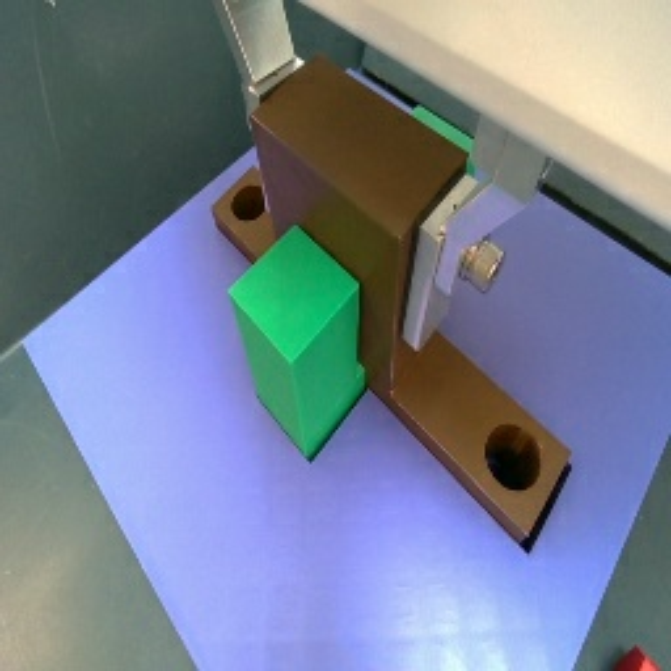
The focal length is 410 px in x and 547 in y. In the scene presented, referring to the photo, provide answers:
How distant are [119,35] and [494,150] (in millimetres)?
248

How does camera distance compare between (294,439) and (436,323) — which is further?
(294,439)

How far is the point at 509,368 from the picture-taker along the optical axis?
0.18 metres

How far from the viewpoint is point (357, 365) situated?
0.530 feet

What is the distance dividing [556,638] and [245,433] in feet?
0.40

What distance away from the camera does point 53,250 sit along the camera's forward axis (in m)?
0.25

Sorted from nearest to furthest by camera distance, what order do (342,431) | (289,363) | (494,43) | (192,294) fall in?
(494,43) → (289,363) → (342,431) → (192,294)

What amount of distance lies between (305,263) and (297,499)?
68mm

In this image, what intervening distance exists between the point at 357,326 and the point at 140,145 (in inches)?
8.18

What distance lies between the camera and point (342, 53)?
0.35 metres

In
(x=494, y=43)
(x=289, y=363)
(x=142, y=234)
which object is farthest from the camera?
(x=142, y=234)

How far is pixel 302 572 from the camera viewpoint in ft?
0.47

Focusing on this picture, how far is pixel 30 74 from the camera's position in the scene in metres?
0.22

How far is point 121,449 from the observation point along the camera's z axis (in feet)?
0.54

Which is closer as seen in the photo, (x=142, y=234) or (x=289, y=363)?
(x=289, y=363)

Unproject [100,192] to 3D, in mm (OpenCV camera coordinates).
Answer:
(-147, -69, 263)

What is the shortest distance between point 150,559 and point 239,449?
0.04m

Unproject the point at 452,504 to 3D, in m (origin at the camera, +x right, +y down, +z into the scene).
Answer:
(0.046, 0.048, 0.152)

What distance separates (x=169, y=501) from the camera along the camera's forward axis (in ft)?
0.51

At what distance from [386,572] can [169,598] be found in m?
0.08

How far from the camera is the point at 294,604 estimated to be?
14.0 centimetres

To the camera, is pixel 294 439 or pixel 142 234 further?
pixel 142 234

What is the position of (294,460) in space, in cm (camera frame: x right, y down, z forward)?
(-1.3, 3.7, 16.2)
